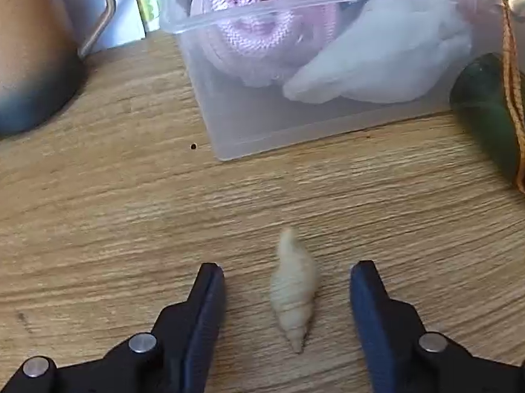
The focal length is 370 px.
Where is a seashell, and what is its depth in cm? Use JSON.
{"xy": [293, 293], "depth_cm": 12.2}
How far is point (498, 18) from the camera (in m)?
0.136
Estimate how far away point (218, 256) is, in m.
0.137
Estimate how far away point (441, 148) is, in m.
0.168
